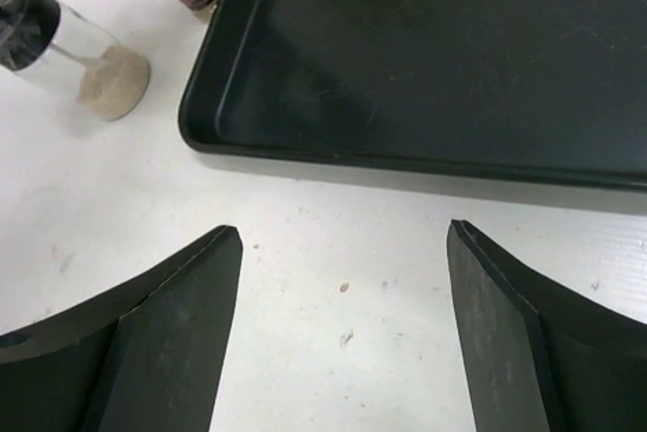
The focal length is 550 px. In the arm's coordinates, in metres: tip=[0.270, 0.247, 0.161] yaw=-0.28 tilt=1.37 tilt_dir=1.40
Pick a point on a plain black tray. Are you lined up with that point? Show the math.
Plain black tray: at (549, 8)
Where the gripper would land if lowered straight down: (488, 321)
Error right in the picture ≈ 0.059 m
Error up in the picture ≈ 0.166 m
Picture right, in the arm's axes = (cos(yaw), sin(yaw)) = (cos(-0.28), sin(-0.28)) = (0.961, -0.276)
Picture up, in the arm's axes = (-sin(yaw), cos(yaw)) = (0.276, 0.961)
Move = error right × picture right + error up × picture up = 0.059 × (0.961, -0.276) + 0.166 × (0.276, 0.961) = (0.103, 0.143) m
Goal = tip + move = (0.270, 0.247) + (0.103, 0.143) = (0.373, 0.390) m
Length of the move = √(0.103² + 0.143²) = 0.176 m
Lined up (within 0.02 m)? 0.176 ≥ 0.02, so no
